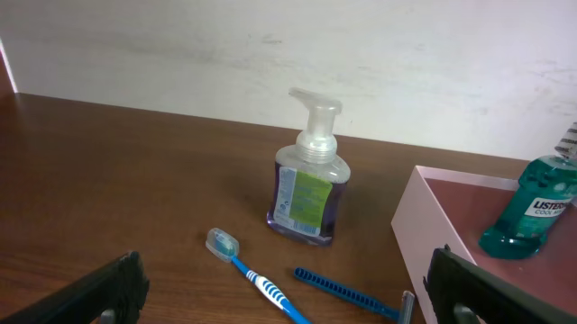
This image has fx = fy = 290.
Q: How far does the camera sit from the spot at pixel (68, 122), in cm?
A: 52.0 cm
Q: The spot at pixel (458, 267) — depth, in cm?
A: 8.0 cm
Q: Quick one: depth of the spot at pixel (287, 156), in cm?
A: 30.3 cm
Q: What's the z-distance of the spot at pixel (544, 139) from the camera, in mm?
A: 634 mm
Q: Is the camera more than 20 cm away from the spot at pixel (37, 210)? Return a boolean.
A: true
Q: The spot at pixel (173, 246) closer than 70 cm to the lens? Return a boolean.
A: true
